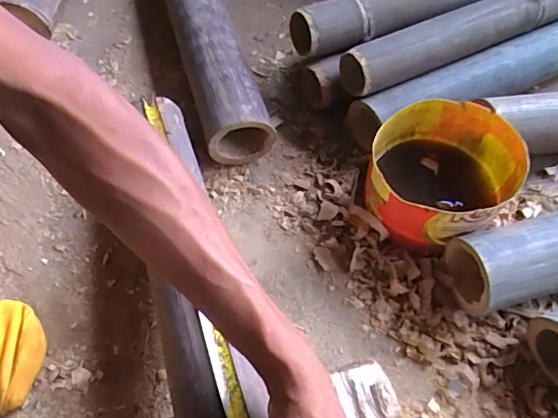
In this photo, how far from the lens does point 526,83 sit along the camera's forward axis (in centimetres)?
56.8

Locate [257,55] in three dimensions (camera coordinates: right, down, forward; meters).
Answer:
(-0.033, -0.233, 0.675)

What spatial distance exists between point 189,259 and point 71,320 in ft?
0.903

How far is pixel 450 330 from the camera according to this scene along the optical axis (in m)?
0.450

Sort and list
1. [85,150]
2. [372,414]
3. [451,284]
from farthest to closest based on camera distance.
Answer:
[451,284] → [372,414] → [85,150]

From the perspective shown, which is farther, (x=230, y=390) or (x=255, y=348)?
(x=230, y=390)

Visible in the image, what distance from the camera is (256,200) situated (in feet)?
1.772

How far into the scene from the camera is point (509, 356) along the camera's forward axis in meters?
0.435

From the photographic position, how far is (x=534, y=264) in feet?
1.321

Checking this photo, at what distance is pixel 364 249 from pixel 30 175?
16.40 inches

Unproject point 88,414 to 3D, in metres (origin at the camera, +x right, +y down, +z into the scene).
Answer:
(-0.178, 0.193, 0.417)

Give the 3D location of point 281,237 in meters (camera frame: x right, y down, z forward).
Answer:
(0.002, 0.033, 0.515)

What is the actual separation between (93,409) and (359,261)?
0.302m

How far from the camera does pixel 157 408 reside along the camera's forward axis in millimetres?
423

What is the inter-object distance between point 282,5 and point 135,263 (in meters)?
0.471

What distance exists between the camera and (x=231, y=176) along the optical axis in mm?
558

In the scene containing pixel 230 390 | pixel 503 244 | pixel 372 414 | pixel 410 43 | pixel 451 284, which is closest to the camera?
pixel 230 390

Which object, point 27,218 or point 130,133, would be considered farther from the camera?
point 27,218

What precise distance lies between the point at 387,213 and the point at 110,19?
1.786 feet

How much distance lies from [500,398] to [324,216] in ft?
0.825

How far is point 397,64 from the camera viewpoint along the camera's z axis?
50.7 cm

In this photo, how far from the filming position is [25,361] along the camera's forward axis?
1.384ft

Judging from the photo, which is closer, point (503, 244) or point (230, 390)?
point (230, 390)
